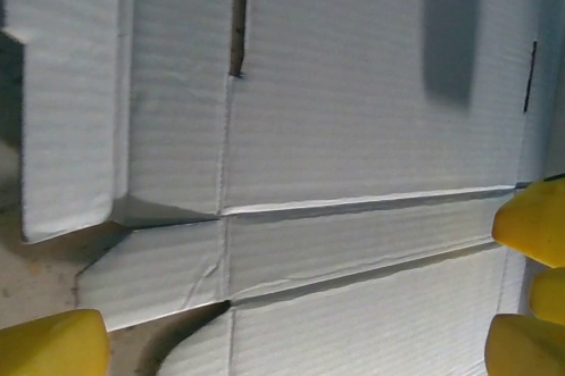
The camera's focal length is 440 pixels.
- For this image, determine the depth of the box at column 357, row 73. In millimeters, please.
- Approx. 173 mm
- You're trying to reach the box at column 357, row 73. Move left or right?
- Right
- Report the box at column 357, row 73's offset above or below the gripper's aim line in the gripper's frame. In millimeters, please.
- Up: 29 mm
